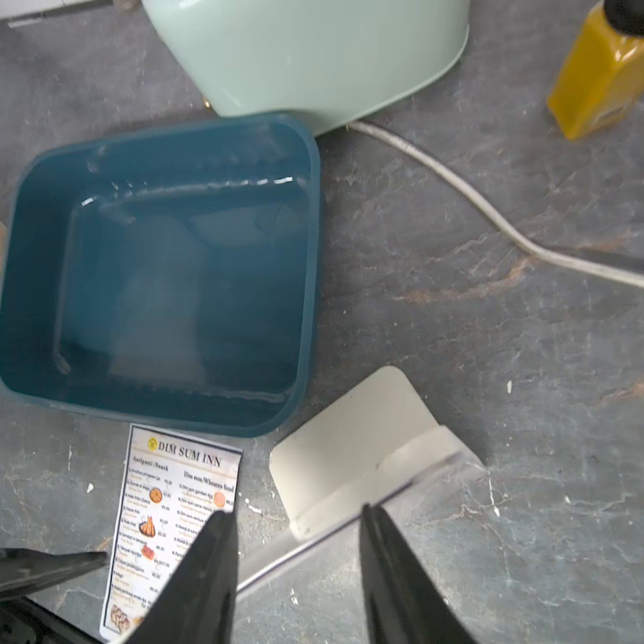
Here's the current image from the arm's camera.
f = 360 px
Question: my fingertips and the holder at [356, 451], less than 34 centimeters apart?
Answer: yep

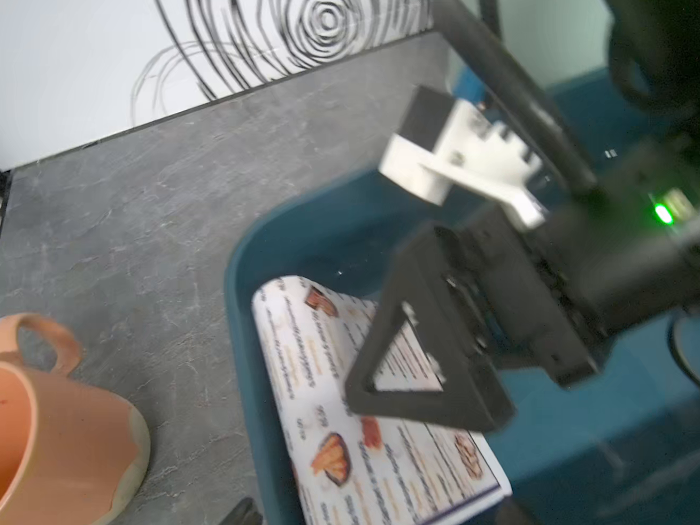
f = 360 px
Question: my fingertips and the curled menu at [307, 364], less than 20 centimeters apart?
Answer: yep

